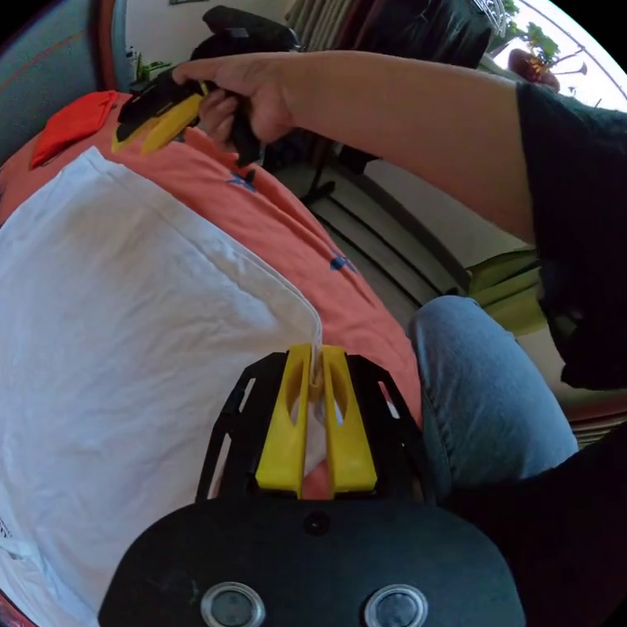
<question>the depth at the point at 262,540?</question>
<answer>about 3.5 centimetres</answer>
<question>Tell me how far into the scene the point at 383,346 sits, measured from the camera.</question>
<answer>about 21.6 centimetres</answer>
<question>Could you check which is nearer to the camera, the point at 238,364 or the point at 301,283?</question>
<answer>the point at 238,364</answer>
